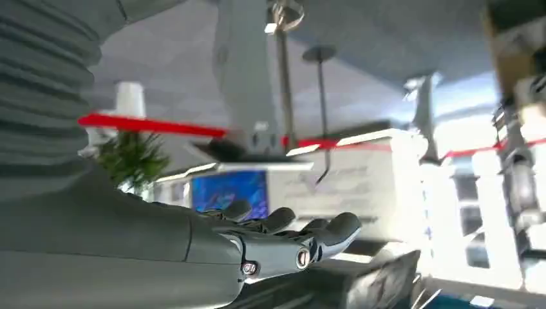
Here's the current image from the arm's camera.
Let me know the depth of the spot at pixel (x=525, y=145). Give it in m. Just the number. 1.38
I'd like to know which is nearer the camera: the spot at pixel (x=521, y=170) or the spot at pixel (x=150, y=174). spot at pixel (x=521, y=170)
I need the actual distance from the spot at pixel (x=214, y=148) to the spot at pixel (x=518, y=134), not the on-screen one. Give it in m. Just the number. 1.51
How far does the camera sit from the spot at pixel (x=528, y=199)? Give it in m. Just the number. 1.34
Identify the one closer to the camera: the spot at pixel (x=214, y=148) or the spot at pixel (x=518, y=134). spot at pixel (x=214, y=148)
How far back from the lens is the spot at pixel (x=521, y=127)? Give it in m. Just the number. 1.39
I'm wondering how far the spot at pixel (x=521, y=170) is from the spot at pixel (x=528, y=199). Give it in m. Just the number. 0.14
